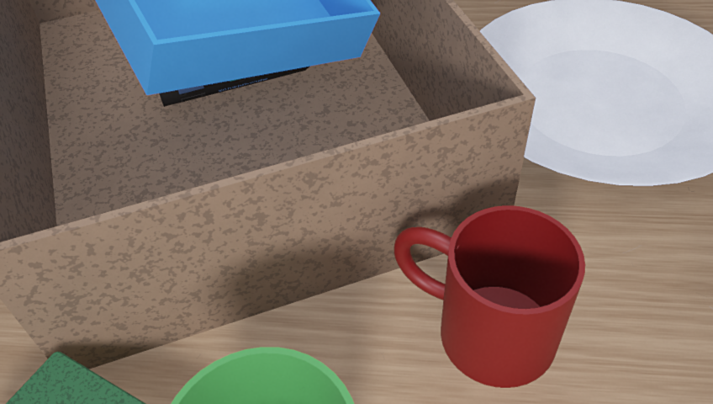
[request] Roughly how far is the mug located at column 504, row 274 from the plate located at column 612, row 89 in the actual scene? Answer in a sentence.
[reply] Taking depth into account, the mug located at column 504, row 274 and the plate located at column 612, row 89 are 224 millimetres apart.
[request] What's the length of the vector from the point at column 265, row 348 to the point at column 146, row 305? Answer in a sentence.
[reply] The 3D distance between the point at column 265, row 348 and the point at column 146, row 305 comes to 125 millimetres.
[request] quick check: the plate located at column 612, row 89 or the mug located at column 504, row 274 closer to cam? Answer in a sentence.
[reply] Depth-wise, of the plate located at column 612, row 89 and the mug located at column 504, row 274, the nearer is the mug.
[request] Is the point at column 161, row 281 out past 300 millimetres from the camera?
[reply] Yes
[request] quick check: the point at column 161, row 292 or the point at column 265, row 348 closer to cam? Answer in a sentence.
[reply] Comparing how far the point at column 161, row 292 and the point at column 265, row 348 are from the camera, the nearer is the point at column 265, row 348.
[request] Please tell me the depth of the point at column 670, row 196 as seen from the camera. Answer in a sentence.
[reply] From the viewpoint of this photo, the point at column 670, row 196 is 481 millimetres away.
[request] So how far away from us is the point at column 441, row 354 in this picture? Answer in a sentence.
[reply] The distance between the camera and the point at column 441, row 354 comes out to 407 millimetres.
